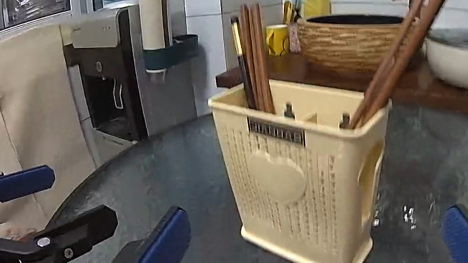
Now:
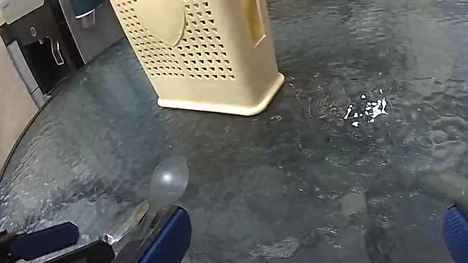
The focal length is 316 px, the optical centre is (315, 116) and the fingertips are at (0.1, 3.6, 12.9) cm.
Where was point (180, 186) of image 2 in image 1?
out of view
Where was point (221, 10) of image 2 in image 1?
[345, 201]
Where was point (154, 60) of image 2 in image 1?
[252, 202]
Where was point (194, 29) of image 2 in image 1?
[310, 202]
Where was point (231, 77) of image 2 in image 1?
[333, 248]
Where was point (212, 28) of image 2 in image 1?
[330, 210]
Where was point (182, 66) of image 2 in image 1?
[283, 220]
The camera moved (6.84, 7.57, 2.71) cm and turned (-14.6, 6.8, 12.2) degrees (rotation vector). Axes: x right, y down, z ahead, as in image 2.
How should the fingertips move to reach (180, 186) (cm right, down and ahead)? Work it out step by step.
In image 1: out of view, so can't triangulate
Estimated depth ≈ 21.6 cm
Right of the camera ≈ -10.0 cm
Down from the camera ≈ 5.2 cm
Offset = (right, down, depth) − fingertips = (-10.0, 5.2, 21.6) − (0.1, 3.6, 12.9) = (-10.1, 1.6, 8.7) cm
Is that point where the fingertips would close? no
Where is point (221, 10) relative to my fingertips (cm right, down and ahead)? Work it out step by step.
In image 1: (345, 201)
Lens distortion: too large to triangulate
Estimated depth ≈ 20.7 cm
Right of the camera ≈ -6.7 cm
Down from the camera ≈ -7.5 cm
Offset = (right, down, depth) − fingertips = (-6.7, -7.5, 20.7) − (0.1, 3.6, 12.9) = (-6.8, -11.1, 7.8) cm
Is that point where the fingertips would close? no
